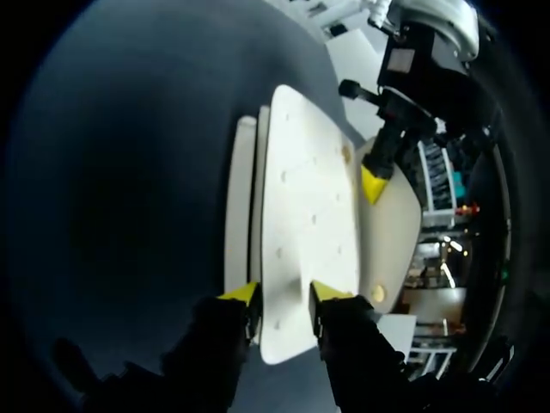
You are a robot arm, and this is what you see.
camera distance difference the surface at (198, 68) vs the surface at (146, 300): 3.3 cm
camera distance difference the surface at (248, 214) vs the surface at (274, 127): 2.8 cm
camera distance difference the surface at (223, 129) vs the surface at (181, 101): 3.1 cm
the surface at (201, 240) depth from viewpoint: 12.4 cm
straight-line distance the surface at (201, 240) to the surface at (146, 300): 6.2 cm
